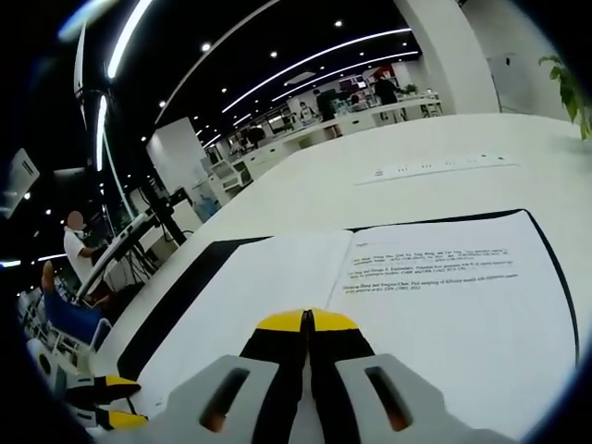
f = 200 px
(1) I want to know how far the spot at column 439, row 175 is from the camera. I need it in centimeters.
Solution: 22.5
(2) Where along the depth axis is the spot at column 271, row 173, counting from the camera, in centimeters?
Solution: 71.1
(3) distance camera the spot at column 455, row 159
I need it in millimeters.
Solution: 243
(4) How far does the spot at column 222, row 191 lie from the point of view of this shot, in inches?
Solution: 124.3
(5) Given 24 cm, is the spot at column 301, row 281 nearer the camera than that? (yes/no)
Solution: Yes
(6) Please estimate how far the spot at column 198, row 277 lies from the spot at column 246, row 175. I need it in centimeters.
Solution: 299.4
